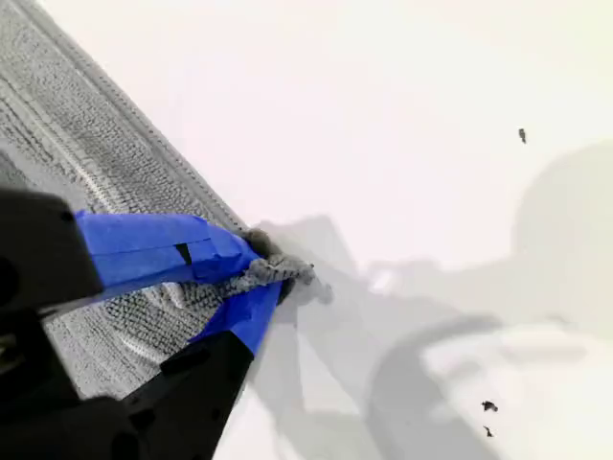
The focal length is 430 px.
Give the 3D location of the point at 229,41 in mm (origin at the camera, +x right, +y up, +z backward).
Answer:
(-24, 55, -127)

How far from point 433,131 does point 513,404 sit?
84mm

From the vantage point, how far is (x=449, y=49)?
0.345 feet

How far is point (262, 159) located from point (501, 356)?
9.2cm

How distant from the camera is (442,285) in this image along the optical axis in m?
0.126

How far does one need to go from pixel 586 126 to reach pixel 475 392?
0.267ft

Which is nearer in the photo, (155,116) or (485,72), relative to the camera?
(485,72)

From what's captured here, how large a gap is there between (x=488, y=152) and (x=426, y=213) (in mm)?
22

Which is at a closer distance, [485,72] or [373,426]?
[485,72]

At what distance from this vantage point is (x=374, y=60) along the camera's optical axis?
113mm

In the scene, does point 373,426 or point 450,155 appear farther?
point 373,426

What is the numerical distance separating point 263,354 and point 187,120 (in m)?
0.087

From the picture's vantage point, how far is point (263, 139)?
0.437 feet

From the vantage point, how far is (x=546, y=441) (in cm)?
12.9

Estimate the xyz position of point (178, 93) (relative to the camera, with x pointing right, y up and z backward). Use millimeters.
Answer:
(-42, 44, -140)

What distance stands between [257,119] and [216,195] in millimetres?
31

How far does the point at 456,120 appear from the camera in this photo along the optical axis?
110 mm

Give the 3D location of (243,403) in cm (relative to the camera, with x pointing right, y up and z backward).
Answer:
(-2.6, -6.9, -17.1)

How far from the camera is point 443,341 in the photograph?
131 millimetres

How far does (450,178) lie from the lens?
116 mm

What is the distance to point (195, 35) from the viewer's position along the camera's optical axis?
0.428ft
